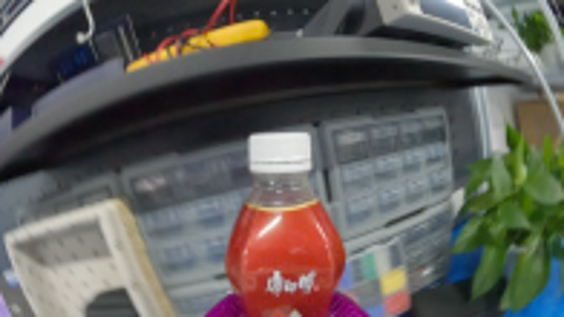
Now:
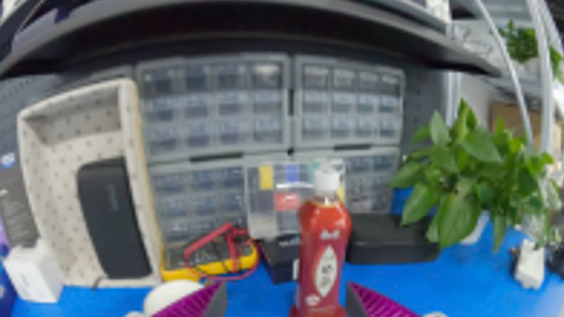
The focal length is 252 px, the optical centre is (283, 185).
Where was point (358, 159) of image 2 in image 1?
[412, 229]
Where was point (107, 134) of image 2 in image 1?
[108, 259]
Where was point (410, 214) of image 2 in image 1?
[480, 285]
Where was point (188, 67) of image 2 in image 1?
[187, 166]
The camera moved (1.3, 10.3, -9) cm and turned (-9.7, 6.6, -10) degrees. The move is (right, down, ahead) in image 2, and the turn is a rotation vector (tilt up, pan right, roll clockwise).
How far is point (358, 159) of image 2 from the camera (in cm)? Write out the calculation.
Match in image 1: (412, 229)
Lens distortion: too large to triangulate
Estimated depth ≈ 54.8 cm
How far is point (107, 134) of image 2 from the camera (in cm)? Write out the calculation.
Match in image 1: (108, 259)
Lens distortion: too large to triangulate
Estimated depth ≈ 35.7 cm
